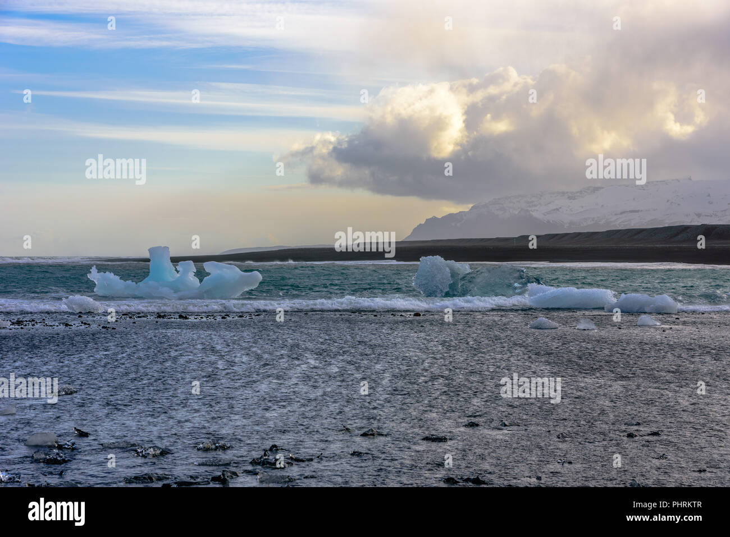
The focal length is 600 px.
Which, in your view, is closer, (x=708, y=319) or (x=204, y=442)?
(x=204, y=442)

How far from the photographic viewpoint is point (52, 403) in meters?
7.86

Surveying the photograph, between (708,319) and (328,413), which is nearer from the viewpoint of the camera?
(328,413)

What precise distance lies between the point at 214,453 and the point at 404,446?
6.15 feet

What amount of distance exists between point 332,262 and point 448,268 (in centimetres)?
5042

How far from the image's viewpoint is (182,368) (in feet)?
34.4

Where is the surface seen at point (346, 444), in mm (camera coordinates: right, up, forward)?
(-186, -1794, 6059)

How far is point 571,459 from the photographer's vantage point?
18.4 feet

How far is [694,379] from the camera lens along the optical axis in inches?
368

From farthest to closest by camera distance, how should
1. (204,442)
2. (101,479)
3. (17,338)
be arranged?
1. (17,338)
2. (204,442)
3. (101,479)

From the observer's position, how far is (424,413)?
7.39m

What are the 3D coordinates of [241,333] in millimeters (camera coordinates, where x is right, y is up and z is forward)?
(-3119, -1648, 15062)

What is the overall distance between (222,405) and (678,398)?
242 inches

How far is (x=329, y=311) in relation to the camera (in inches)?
835

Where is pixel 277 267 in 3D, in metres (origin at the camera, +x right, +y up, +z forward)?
(-9.23, 0.12, 62.91)

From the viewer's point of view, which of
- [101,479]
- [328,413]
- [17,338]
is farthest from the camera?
[17,338]

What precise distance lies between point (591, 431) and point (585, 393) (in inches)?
82.8

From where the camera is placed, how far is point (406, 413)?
7367mm

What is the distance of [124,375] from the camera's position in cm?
978

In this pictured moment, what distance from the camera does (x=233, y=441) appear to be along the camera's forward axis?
20.2 feet

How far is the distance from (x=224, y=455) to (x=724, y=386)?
7.36 m

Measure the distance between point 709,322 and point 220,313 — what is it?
15.3 metres

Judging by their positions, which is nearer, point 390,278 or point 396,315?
point 396,315
